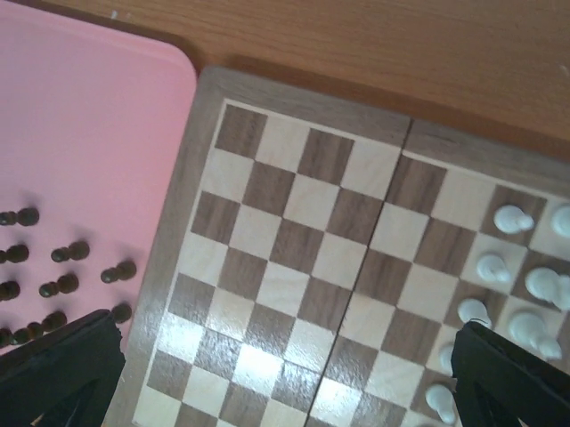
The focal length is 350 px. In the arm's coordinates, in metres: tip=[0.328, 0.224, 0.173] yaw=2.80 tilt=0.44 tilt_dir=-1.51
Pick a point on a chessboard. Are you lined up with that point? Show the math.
Chessboard: at (327, 229)
Spot straight below the gripper: (328, 256)
Gap right in the image ≈ 0.000 m
Gap up in the image ≈ 0.018 m
Image right, in the arm's axes = (cos(yaw), sin(yaw)) = (cos(2.80), sin(2.80)) = (-0.942, 0.335)
Image up, in the arm's axes = (-sin(yaw), cos(yaw)) = (-0.335, -0.942)
Move = gap right × image right + gap up × image up = 0.000 × (-0.942, 0.335) + 0.018 × (-0.335, -0.942) = (-0.006, -0.017) m
New position = tip + move = (0.328, 0.224) + (-0.006, -0.017) = (0.322, 0.207) m
Length of the move = √((-0.006)² + (-0.017)²) = 0.018 m
Lined up (within 0.02 m)? 0.018 < 0.02, so yes
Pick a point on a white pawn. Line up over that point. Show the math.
White pawn: at (438, 395)
Spot straight below the gripper: (328, 256)
Gap right in the image ≈ 0.070 m
Gap up in the image ≈ -0.084 m
Image right, in the arm's axes = (cos(yaw), sin(yaw)) = (cos(2.80), sin(2.80)) = (-0.942, 0.335)
Image up, in the arm's axes = (-sin(yaw), cos(yaw)) = (-0.335, -0.942)
Move = gap right × image right + gap up × image up = 0.070 × (-0.942, 0.335) + (-0.084) × (-0.335, -0.942) = (-0.038, 0.103) m
New position = tip + move = (0.328, 0.224) + (-0.038, 0.103) = (0.290, 0.327) m
Length of the move = √((-0.038)² + 0.103²) = 0.110 m
Already lined up (within 0.02 m)? 0.110 ≥ 0.02, so no
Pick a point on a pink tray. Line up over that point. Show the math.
Pink tray: at (95, 97)
Spot straight below the gripper: (328, 256)
Gap right in the image ≈ -0.188 m
Gap up in the image ≈ 0.117 m
Image right, in the arm's axes = (cos(yaw), sin(yaw)) = (cos(2.80), sin(2.80)) = (-0.942, 0.335)
Image up, in the arm's axes = (-sin(yaw), cos(yaw)) = (-0.335, -0.942)
Move = gap right × image right + gap up × image up = -0.188 × (-0.942, 0.335) + 0.117 × (-0.335, -0.942) = (0.138, -0.173) m
New position = tip + move = (0.328, 0.224) + (0.138, -0.173) = (0.466, 0.051) m
Length of the move = √(0.138² + (-0.173)²) = 0.221 m
Already lined up (within 0.02 m)? 0.221 ≥ 0.02, so no
